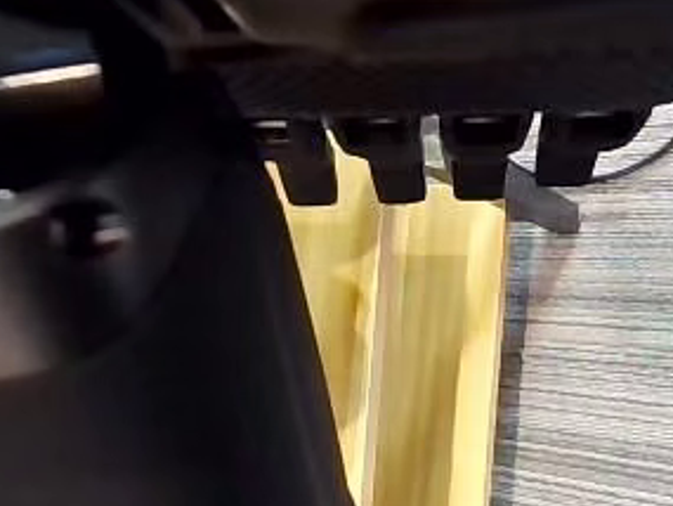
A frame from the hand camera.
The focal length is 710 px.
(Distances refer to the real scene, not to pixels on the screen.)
<question>From pixel x=341, y=83, how far is pixel x=575, y=313?</question>
<answer>56.6 cm.</answer>
<question>What's the z-distance of pixel x=596, y=247 from the camera?</question>
<answer>58.7 cm.</answer>
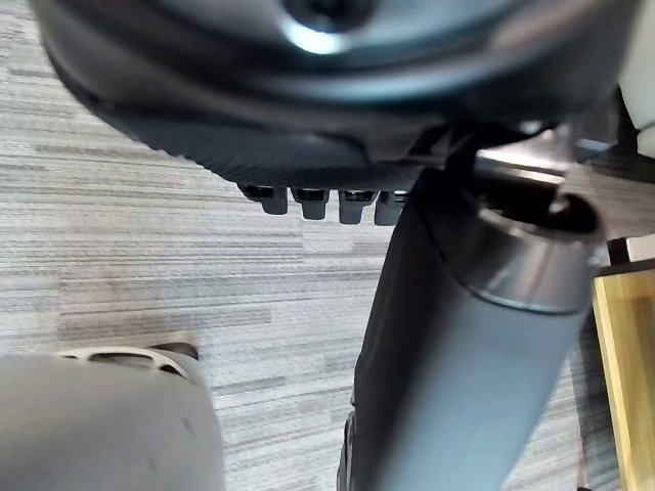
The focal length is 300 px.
<question>From pixel x=208, y=190, how far is pixel x=565, y=401?</question>
<answer>97.2 cm.</answer>
<question>What's the z-distance of pixel x=620, y=325 from the camera?</question>
<answer>70.5 cm.</answer>
